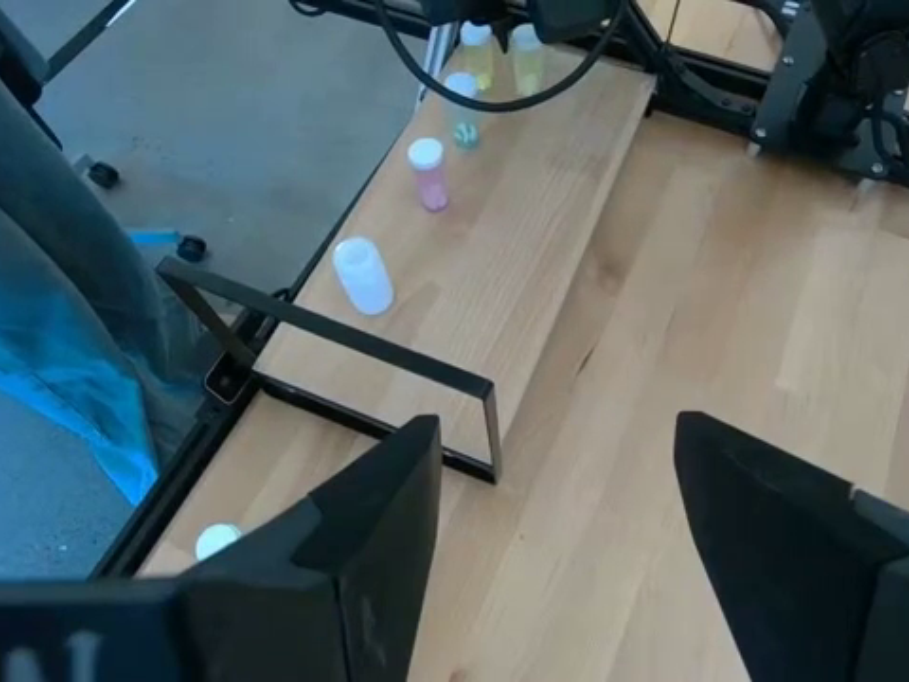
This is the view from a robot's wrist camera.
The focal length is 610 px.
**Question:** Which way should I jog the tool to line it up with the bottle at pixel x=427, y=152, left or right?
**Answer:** left

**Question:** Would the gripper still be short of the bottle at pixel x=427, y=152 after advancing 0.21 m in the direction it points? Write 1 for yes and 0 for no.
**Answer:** 1

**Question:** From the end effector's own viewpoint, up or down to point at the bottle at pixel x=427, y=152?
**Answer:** up

